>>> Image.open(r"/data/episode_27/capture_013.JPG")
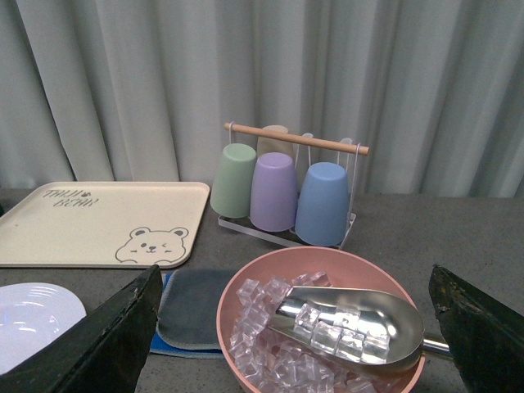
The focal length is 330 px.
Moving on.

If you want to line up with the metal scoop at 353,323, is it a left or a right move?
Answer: right
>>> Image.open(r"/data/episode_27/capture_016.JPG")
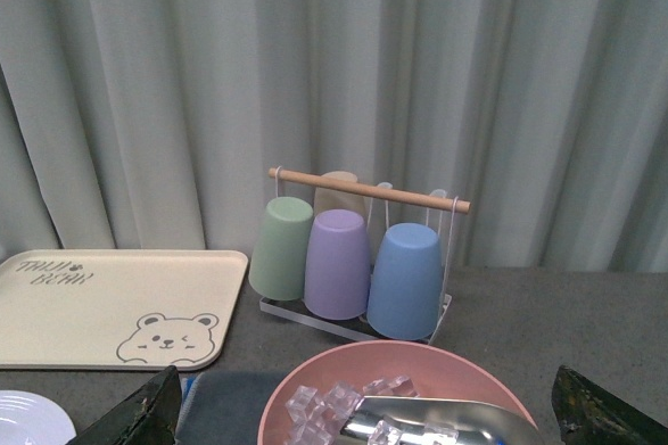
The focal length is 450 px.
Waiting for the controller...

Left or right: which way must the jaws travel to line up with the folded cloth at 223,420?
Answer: left
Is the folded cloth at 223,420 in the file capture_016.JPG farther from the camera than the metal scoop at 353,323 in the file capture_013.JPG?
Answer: yes
